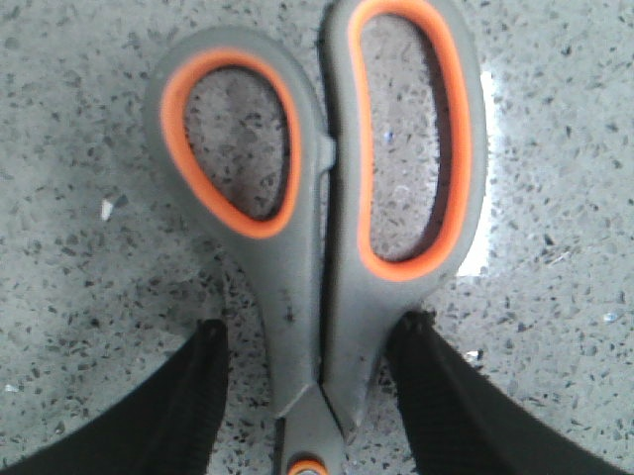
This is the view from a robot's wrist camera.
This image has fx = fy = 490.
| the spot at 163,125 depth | 0.11 metres. |
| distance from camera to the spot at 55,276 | 0.13 metres. |
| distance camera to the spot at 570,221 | 0.12 metres. |
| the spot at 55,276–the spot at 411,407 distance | 0.09 metres. |
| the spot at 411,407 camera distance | 0.11 metres. |
